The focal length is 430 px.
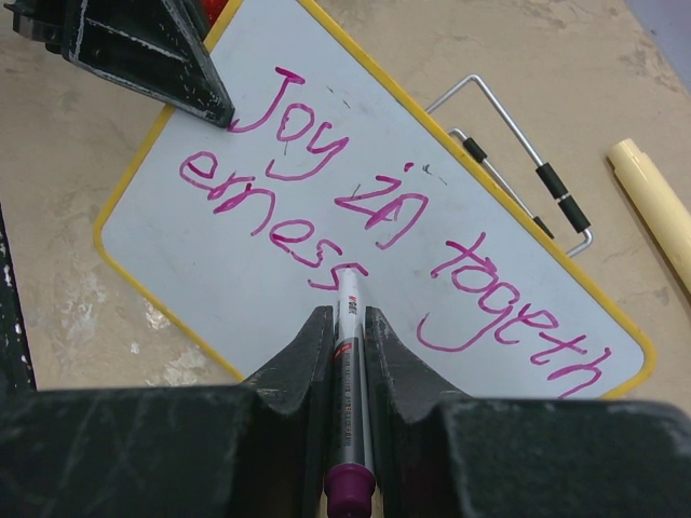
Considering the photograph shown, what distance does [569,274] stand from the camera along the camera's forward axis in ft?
0.739

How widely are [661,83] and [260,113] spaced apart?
1.612 ft

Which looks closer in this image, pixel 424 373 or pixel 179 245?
pixel 424 373

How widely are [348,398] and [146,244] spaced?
217mm

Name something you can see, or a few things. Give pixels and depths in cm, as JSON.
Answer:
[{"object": "grey marker", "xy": [348, 313], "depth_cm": 14.9}]

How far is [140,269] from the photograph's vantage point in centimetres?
27.6

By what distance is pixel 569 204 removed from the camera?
0.293m

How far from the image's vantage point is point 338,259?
0.248 m

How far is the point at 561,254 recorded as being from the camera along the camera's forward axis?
0.732ft

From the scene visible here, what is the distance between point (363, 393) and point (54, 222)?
35.2 cm

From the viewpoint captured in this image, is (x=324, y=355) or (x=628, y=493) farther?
(x=324, y=355)

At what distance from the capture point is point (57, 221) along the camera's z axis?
1.137 ft

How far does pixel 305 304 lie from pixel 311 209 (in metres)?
0.060

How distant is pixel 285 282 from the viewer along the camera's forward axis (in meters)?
0.259

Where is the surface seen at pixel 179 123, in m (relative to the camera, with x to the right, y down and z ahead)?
(-0.099, -0.081, 0.239)

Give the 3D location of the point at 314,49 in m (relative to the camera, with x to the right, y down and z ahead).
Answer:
(-0.020, -0.109, 0.213)

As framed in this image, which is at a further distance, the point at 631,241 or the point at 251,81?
the point at 631,241

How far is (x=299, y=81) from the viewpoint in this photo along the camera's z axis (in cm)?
22.0
